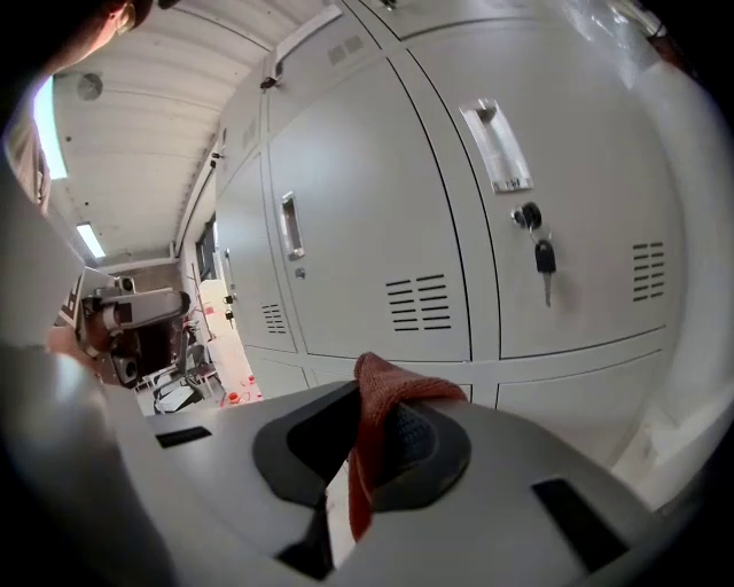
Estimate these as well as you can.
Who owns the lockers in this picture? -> The photo can't tell that.
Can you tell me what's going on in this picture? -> A gripper holds a reddish-brown cloth in front of a bank of grey metal lockers, in a room with ceiling lights.
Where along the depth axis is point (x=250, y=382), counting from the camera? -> 119 cm
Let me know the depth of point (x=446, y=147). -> 14 cm
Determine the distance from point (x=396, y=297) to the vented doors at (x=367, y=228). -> 9 cm
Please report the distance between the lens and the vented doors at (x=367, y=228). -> 20 cm
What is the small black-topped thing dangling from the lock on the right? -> A key.
